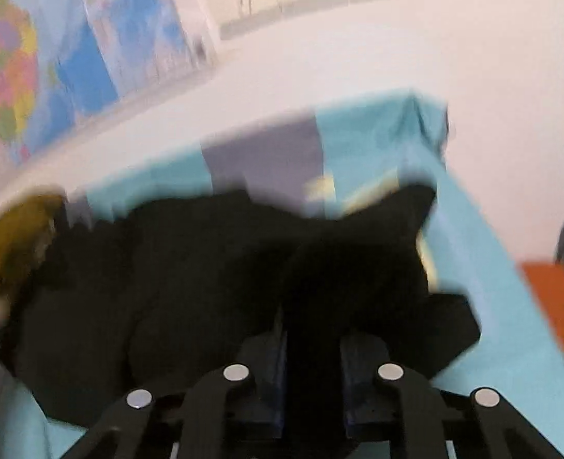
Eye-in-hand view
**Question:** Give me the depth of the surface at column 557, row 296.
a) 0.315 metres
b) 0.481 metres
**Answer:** b)

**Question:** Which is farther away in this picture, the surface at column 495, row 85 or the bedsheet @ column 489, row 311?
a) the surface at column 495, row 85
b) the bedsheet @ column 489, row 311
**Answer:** a)

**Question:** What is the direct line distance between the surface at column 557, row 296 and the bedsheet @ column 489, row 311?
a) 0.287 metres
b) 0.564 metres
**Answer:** b)

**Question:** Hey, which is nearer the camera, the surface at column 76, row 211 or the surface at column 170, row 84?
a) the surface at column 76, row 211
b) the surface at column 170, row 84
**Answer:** b)

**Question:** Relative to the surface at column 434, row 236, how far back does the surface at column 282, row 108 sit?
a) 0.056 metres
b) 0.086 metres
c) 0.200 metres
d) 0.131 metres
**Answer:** c)

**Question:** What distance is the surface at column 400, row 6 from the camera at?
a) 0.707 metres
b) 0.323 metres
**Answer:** b)

